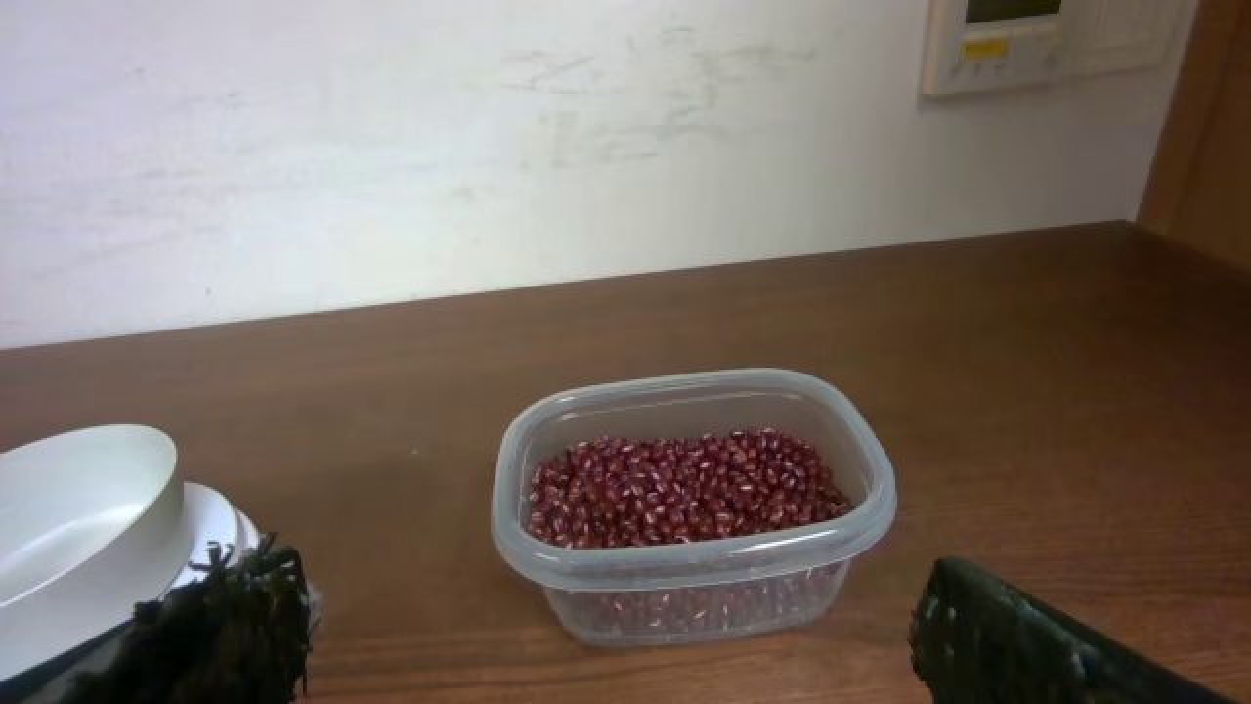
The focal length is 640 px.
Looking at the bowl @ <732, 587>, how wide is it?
about 0.153 m

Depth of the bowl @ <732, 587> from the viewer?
about 0.243 m

